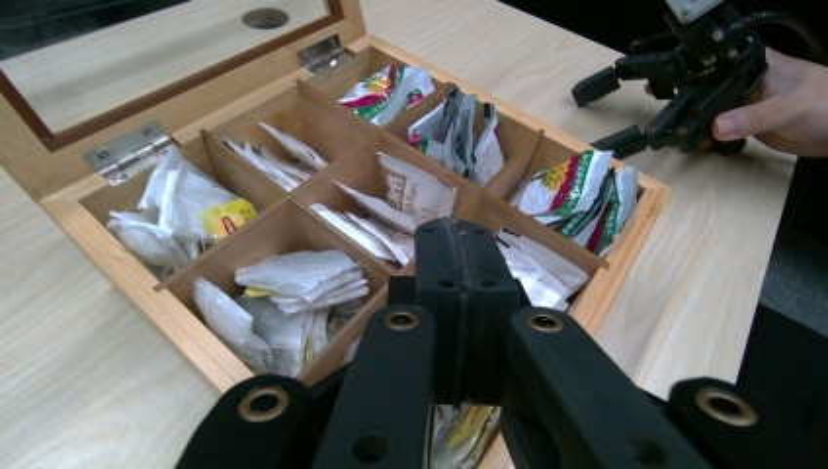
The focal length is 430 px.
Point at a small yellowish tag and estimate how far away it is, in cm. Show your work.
Location: (229, 215)
Opposite edges: (206, 227), (252, 209)
Size in the image = sqrt((252 - 206)**2 + (227 - 209)**2) = 49 px
Physical size ~ 2.6 cm
Distance = focal length * physical size / size in the image = 430 * 2.6 / 49 = 22.8 cm
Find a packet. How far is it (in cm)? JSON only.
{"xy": [391, 90], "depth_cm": 29.5}
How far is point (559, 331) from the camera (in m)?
0.07
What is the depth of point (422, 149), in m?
0.24
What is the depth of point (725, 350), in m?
0.26
